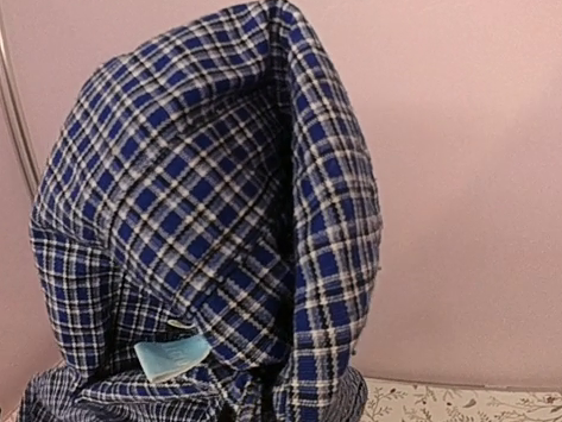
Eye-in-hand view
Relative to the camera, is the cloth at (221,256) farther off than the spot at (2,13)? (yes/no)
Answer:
No
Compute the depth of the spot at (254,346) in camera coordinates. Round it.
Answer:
In this image, the depth of the spot at (254,346) is roughly 8 centimeters.
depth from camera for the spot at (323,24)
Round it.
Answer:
The z-distance from the camera to the spot at (323,24) is 46 centimeters.
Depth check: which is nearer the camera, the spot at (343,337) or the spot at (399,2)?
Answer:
Measured from the camera, the closer of the spot at (343,337) and the spot at (399,2) is the spot at (343,337).
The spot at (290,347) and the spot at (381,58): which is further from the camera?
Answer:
Of the spot at (290,347) and the spot at (381,58), the more distant from the viewpoint is the spot at (381,58).
